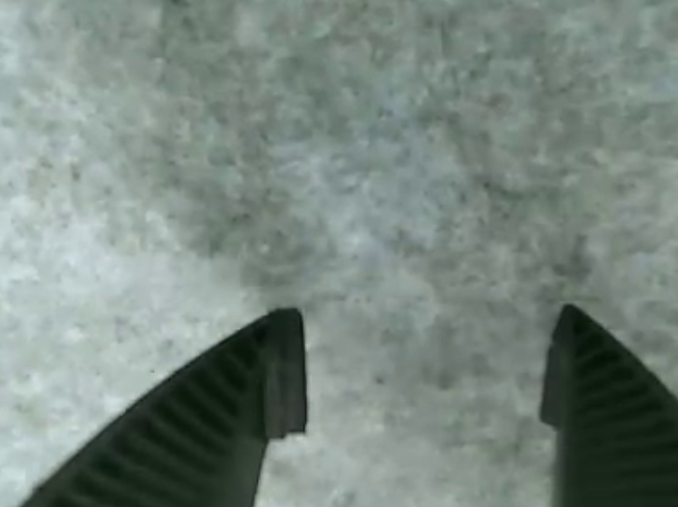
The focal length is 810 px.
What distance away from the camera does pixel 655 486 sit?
91 millimetres

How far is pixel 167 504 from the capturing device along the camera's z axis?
0.301ft

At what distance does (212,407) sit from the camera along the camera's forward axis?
0.108m

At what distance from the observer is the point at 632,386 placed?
0.109 meters

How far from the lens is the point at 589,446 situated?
0.098 meters
